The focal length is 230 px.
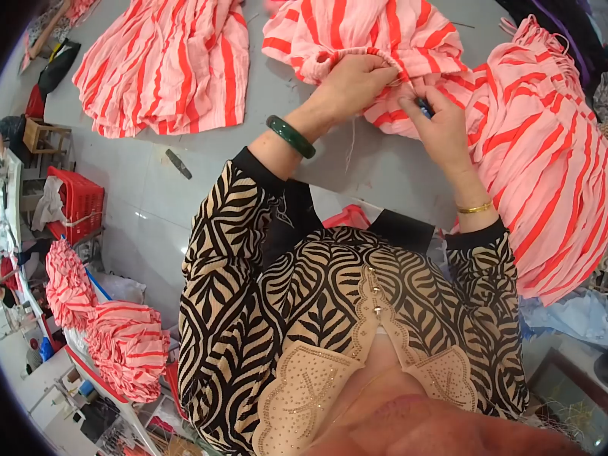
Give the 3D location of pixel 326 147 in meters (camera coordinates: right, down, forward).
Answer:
(0.031, -0.117, 0.327)

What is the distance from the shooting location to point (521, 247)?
0.873 feet

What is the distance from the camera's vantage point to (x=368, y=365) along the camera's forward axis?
0.545 ft

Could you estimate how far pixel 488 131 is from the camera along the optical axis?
0.258 m

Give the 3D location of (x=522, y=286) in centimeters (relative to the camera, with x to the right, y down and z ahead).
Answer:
(40.5, 11.7, 28.3)

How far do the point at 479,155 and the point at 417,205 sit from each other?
0.135 metres

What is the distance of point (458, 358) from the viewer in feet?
0.515

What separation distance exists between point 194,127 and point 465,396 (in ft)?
1.604

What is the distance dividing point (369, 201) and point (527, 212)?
0.270 m

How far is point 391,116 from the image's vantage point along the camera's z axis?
0.269 meters

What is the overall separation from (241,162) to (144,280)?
155.4 cm

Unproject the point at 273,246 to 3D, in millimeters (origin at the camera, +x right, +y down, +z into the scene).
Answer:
(-67, 40, 508)

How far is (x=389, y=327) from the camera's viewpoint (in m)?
0.195

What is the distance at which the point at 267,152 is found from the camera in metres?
0.229

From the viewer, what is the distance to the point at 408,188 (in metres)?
0.324

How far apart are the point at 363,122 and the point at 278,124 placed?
0.141 metres

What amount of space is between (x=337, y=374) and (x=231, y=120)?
0.351 meters

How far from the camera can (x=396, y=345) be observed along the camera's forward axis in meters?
0.176
